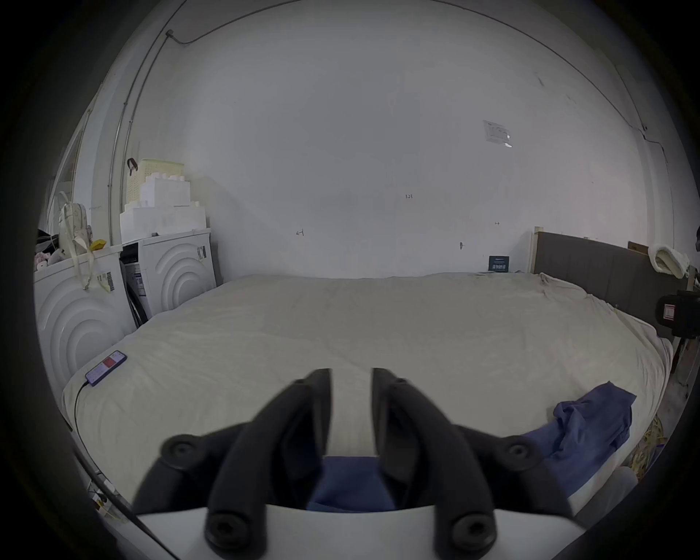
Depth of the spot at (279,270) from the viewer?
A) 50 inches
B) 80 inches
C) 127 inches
A
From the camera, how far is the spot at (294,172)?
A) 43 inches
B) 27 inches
A
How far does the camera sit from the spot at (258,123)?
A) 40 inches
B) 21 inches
A
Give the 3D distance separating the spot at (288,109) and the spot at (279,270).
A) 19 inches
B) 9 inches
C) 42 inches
C
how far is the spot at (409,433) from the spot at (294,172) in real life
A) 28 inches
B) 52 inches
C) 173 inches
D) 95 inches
B
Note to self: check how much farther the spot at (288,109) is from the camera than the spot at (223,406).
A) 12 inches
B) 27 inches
B
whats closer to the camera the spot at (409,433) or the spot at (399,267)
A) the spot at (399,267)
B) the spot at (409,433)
B
